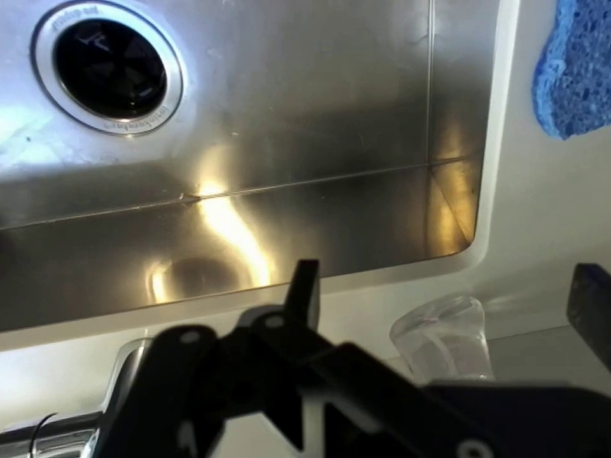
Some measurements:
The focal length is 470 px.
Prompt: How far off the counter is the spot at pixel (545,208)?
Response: 0.000 meters

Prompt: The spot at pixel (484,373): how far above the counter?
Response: 0.068 meters

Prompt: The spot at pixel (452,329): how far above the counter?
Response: 0.023 meters

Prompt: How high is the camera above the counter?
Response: 0.246 meters

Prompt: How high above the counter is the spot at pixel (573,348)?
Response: 0.025 meters

